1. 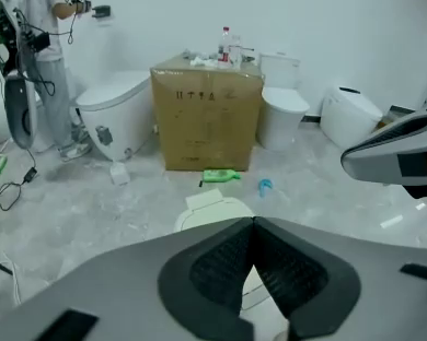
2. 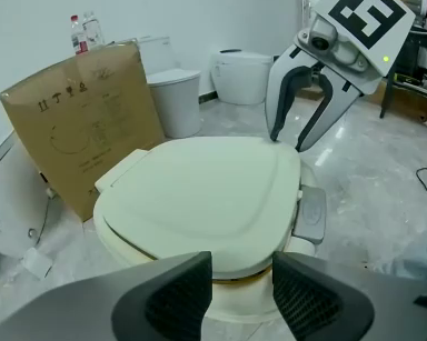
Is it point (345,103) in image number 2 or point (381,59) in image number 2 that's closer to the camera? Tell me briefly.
point (381,59) in image number 2
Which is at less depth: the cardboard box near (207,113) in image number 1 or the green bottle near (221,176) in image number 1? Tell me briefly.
I'd say the cardboard box.
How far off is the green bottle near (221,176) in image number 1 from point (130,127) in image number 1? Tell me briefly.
Around 72.8 cm, point to point.
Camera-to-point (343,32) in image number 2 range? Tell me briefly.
9.9 cm from the camera.
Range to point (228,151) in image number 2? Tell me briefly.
I'd say 19.2 cm.
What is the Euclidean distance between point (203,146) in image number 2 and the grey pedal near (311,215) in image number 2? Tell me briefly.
It's about 14.9 cm.
